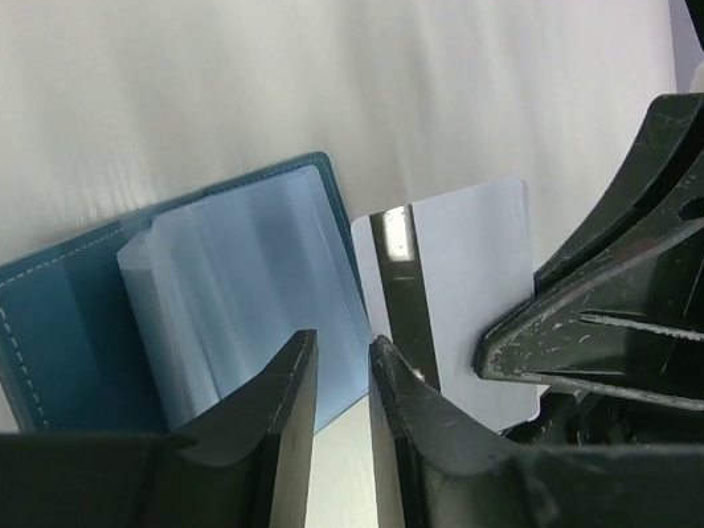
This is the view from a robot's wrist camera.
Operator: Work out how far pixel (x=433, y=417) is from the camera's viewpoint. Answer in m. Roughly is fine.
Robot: 0.09
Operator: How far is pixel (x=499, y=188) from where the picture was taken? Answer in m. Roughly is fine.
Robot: 0.15
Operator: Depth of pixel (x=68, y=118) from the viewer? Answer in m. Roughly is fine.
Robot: 0.15
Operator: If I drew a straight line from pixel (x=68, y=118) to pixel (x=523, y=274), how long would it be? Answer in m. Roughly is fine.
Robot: 0.14
